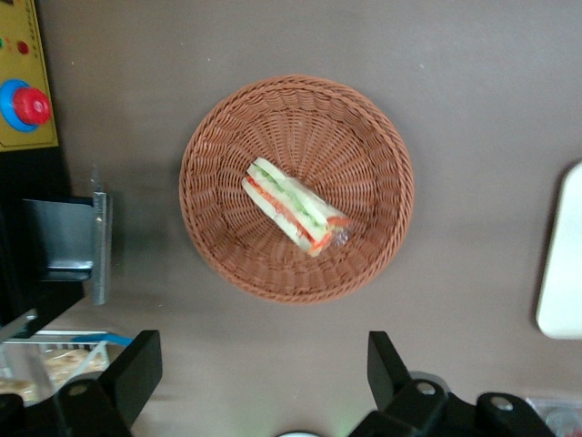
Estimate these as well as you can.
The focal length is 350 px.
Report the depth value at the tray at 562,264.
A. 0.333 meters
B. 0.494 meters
B
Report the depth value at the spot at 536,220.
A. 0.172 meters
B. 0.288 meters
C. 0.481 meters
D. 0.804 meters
C
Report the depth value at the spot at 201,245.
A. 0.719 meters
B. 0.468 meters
B
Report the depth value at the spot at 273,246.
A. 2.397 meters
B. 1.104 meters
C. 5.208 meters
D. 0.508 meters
D
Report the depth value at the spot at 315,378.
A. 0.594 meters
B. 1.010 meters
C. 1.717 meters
A
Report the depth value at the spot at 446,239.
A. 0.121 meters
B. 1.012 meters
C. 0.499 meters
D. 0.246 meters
C
